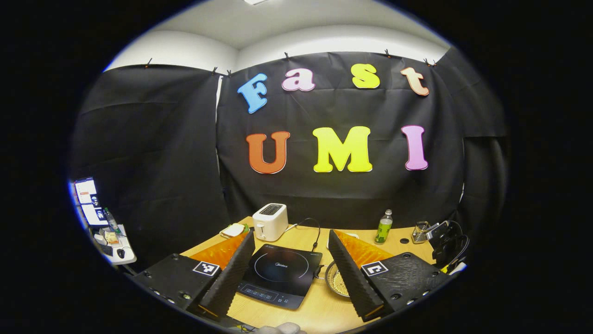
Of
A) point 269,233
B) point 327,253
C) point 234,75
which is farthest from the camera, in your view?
point 234,75

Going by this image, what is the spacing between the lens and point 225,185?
3.386ft

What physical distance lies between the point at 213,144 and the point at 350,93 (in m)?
1.04

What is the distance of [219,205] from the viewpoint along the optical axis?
992 mm

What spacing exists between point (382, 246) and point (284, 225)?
50.9 cm

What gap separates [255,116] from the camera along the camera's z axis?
0.95m

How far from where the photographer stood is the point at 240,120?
3.253ft

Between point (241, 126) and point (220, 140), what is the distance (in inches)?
8.59

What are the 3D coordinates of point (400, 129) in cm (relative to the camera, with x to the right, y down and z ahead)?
(60.4, -26.2, 67.0)

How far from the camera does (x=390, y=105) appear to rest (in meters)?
0.67

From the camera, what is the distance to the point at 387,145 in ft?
2.32

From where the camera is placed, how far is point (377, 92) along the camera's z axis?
26.74 inches

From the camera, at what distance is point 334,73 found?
74.4 cm

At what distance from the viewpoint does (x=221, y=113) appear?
1.04m

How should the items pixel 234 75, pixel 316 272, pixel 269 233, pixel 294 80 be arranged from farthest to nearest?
pixel 234 75, pixel 294 80, pixel 269 233, pixel 316 272

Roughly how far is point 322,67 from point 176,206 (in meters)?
1.44

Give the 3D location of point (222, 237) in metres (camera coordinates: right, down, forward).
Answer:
(-0.375, 0.396, 0.621)

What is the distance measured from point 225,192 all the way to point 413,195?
129.2 centimetres

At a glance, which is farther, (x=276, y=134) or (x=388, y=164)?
(x=276, y=134)

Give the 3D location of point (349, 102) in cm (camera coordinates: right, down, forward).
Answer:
(31.9, -45.0, 75.6)

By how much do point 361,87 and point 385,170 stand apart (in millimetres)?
590

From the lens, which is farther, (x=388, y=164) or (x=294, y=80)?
(x=294, y=80)
